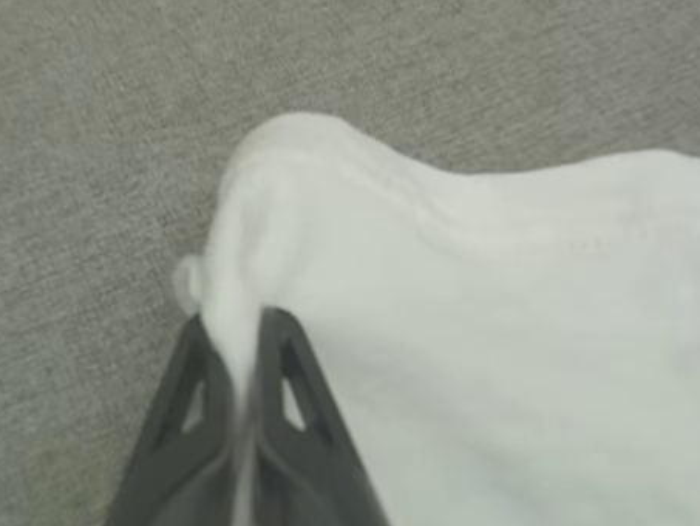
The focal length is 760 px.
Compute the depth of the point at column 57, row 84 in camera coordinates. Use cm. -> The camera is 15.6 centimeters from the point at column 57, row 84.
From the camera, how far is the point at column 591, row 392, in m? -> I'd estimate 0.127 meters.
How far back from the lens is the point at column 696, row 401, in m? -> 0.129 meters, roughly.
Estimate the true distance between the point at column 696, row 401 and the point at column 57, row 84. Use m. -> ~0.135 meters
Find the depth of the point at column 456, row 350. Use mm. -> Roughly 127 millimeters.
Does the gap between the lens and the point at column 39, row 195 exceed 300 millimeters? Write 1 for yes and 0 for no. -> 0
